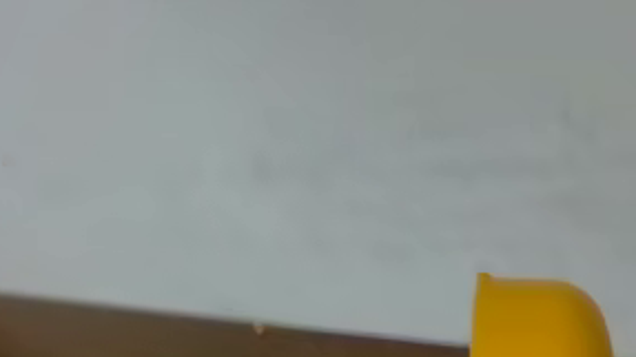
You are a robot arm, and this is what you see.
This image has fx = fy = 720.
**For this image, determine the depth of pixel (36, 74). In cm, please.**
51.9

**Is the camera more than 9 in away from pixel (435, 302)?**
Yes.

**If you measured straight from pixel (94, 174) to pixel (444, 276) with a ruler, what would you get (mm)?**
282

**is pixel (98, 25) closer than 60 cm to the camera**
Yes.

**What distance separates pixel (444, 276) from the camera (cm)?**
41.4

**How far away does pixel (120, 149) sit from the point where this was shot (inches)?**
20.6

